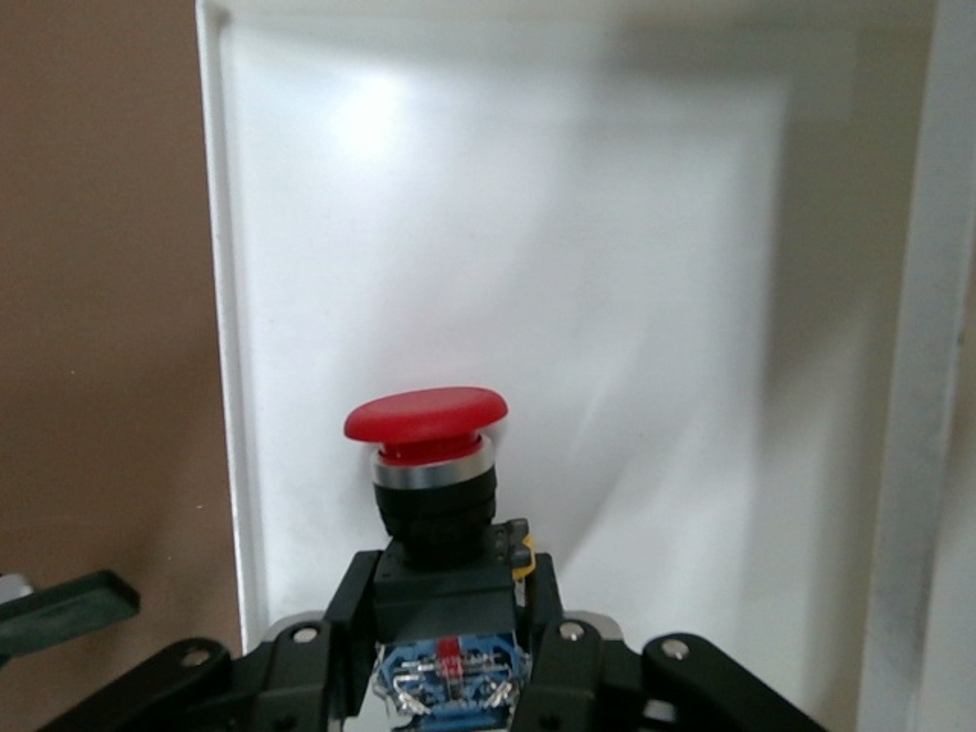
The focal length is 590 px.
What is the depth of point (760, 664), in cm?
19.6
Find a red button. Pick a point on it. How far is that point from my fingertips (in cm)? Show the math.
Where the fingertips would meet: pixel (452, 583), depth ≈ 16.4 cm
Red button: pixel (429, 426), depth ≈ 12.9 cm
Forward = object depth - fingertip depth = 12.9 - 16.4 = -3.5 cm
Right of the fingertips ≈ -0.3 cm
Down from the fingertips ≈ -4.7 cm
Total distance = sqrt(forward^2 + right^2 + down^2) = sqrt((-3.5)^2 + (-0.3)^2 + (-4.7)^2) = 5.9 cm
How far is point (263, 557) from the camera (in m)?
0.172
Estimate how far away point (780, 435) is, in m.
0.180
